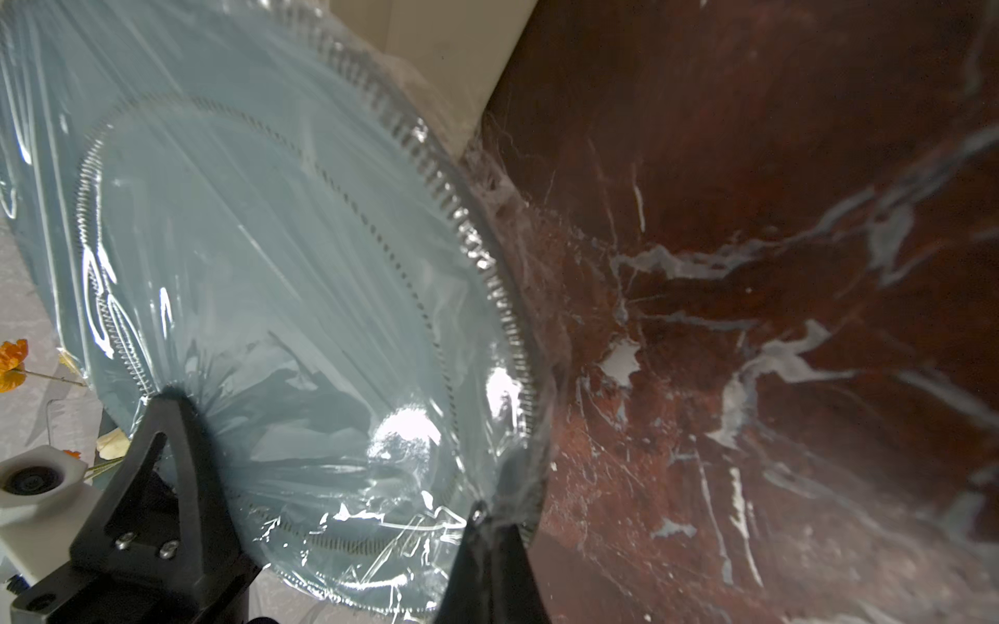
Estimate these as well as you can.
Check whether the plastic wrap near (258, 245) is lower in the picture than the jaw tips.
no
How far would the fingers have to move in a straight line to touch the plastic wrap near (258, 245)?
9.5 centimeters
